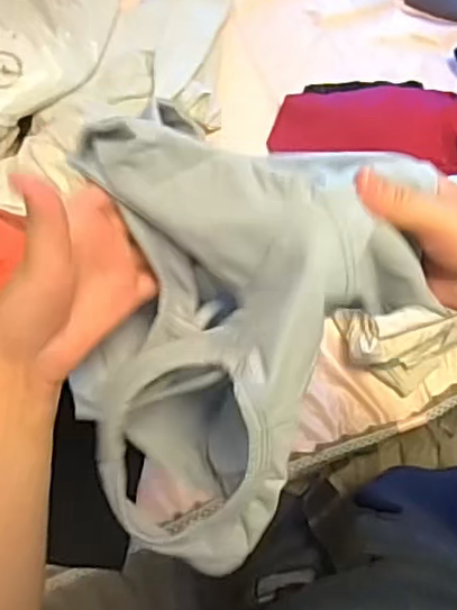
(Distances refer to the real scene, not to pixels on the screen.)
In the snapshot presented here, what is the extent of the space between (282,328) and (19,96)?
0.786m

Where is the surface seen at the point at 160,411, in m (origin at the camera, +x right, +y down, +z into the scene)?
(-0.047, 0.076, 0.531)

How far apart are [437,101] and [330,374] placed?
422 mm

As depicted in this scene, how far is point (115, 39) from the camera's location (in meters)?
1.064

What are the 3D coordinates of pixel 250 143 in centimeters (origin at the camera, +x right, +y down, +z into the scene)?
(3.9, -25.3, 106.3)

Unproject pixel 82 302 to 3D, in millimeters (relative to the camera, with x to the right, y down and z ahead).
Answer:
(-84, -4, 433)

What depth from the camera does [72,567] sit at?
100.9cm

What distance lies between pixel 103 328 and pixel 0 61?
27.93 inches

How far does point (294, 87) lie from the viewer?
3.523ft

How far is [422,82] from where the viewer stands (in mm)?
1055

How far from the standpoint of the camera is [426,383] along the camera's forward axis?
3.236ft

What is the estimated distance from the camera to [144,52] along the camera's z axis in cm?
106.1

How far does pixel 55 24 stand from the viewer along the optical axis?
1.016 meters

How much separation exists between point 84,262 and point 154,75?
2.297 ft

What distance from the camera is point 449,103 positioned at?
959 mm

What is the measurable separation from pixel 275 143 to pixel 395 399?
415mm

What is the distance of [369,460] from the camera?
1.050m
